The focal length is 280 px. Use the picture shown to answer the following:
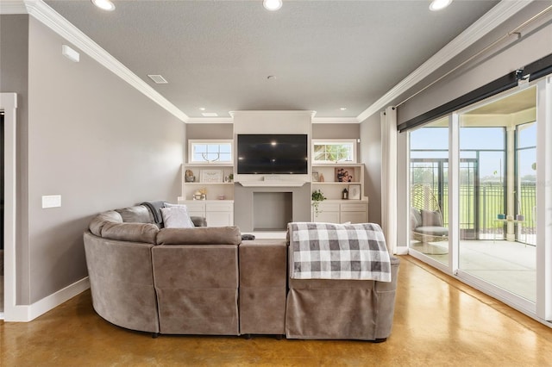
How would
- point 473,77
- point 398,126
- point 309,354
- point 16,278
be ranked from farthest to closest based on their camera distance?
point 398,126 > point 473,77 > point 16,278 > point 309,354

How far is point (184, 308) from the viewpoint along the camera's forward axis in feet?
6.96

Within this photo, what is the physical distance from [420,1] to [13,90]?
372cm

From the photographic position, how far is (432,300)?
9.47ft

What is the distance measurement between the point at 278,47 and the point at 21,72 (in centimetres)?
251

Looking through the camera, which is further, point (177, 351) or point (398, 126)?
point (398, 126)

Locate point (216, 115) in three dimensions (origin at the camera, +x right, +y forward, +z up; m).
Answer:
(-1.39, 6.46, 1.59)

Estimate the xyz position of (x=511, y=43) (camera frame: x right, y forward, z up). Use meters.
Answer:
(2.16, 2.56, 1.29)

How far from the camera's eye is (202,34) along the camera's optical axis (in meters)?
3.02

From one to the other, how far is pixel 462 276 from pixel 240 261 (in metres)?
2.96

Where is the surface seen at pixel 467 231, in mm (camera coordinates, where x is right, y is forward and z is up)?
(2370, 3449, -591)

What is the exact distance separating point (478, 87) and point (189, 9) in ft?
10.0

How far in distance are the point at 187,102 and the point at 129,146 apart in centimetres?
182

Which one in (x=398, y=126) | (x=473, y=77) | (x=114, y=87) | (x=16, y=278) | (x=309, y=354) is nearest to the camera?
(x=309, y=354)

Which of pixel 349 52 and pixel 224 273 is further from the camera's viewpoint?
pixel 349 52

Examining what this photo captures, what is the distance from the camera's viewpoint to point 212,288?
2084 millimetres

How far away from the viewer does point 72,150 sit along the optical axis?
2.97 m

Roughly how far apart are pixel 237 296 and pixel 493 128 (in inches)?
126

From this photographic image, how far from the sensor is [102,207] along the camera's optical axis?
136 inches

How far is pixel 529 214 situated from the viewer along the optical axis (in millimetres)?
2625

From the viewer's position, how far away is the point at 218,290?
6.84ft

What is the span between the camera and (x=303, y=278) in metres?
2.03

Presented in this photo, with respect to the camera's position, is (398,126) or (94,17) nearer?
(94,17)
